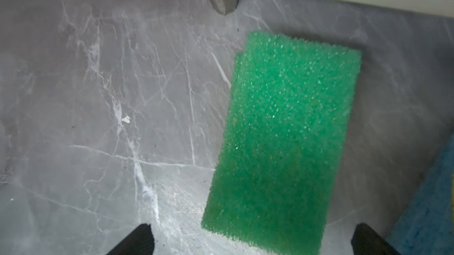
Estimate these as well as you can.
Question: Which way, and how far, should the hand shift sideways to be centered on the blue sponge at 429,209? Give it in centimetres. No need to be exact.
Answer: 11 cm right

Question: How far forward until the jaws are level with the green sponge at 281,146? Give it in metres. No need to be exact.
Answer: roughly 0.04 m

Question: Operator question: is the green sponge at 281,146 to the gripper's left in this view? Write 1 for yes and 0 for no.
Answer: 0

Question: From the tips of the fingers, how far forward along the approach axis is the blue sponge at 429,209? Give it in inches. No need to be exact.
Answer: roughly 1 in

